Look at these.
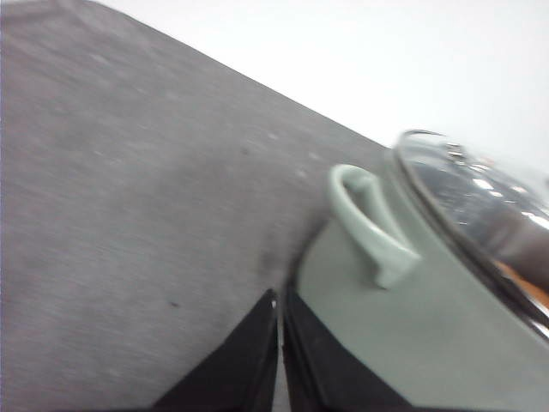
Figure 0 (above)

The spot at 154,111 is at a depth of 445 mm.
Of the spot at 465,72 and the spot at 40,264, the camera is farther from the spot at 465,72.
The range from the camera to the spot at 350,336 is 213 mm.
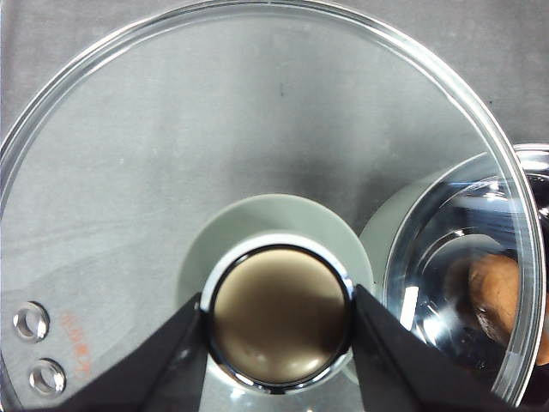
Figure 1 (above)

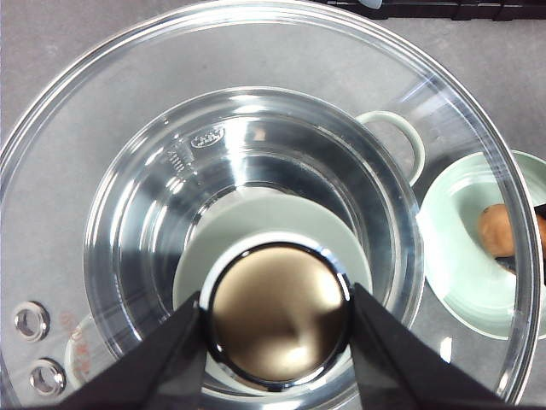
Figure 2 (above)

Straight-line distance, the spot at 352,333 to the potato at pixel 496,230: 342 mm.
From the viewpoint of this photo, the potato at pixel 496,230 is 389 mm away.
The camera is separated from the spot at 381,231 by 292 mm.
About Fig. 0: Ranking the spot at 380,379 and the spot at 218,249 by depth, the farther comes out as the spot at 218,249.
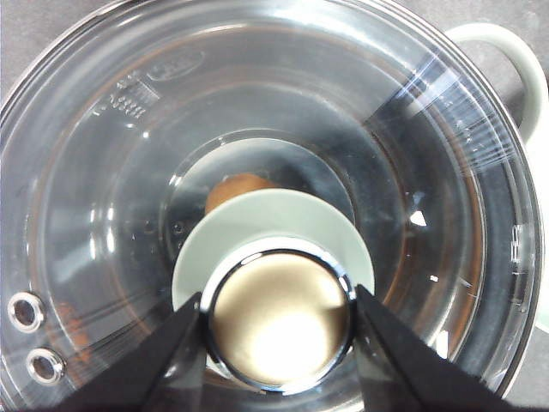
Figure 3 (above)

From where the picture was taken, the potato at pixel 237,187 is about 231 mm away.
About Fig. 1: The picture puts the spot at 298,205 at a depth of 129 mm.
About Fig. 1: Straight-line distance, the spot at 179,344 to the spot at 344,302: 47 mm.
